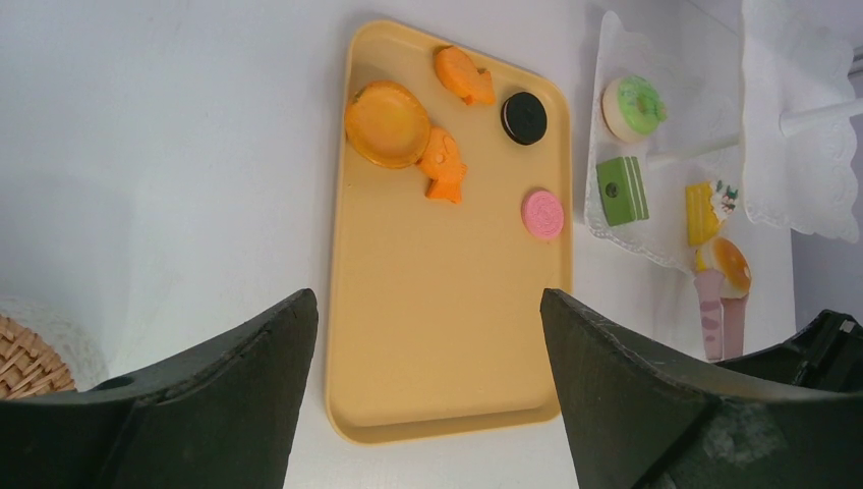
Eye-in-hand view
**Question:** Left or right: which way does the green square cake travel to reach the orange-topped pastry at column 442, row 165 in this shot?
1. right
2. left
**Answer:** 2.

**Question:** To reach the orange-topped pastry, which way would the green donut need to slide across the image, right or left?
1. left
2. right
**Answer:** 1.

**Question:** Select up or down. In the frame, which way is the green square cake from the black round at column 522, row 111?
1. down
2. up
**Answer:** 1.

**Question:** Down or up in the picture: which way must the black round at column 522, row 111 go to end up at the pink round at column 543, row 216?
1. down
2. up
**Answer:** 1.

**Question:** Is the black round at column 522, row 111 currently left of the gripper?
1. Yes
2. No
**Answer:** 2.

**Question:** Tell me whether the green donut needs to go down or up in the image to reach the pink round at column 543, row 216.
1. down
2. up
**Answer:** 1.

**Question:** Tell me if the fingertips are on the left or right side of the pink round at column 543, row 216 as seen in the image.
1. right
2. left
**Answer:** 2.

